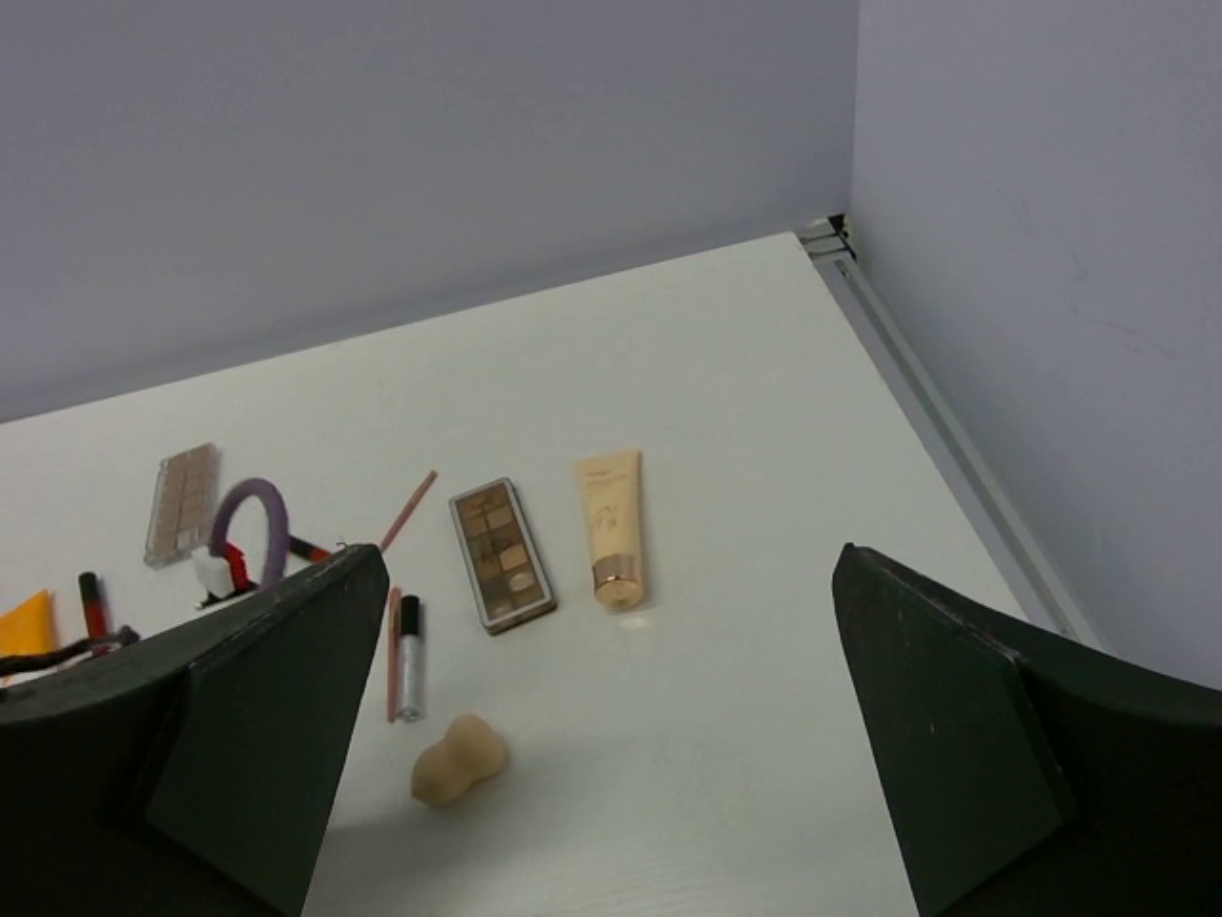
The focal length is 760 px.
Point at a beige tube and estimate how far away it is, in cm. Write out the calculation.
Position in the image: (611, 526)
Edges: (587, 531), (640, 529)
Size in pixels = √((640 - 587)² + (531 - 529)²) = 53 px
Real size ≈ 3.7 cm
Distance = focal length · real size / size in pixels = 760 · 3.7 / 53 = 53.1 cm
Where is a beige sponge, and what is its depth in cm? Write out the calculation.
Position in the image: (461, 763)
Edges: (422, 801), (493, 730)
Size in pixels = √((493 - 422)² + (801 - 730)²) = 100 px
Real size ≈ 5.5 cm
Distance = focal length · real size / size in pixels = 760 · 5.5 / 100 = 41.8 cm
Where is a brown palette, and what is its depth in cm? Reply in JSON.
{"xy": [501, 554], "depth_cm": 54.9}
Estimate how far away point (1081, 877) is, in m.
0.071
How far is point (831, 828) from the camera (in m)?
0.392
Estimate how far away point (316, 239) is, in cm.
74.0
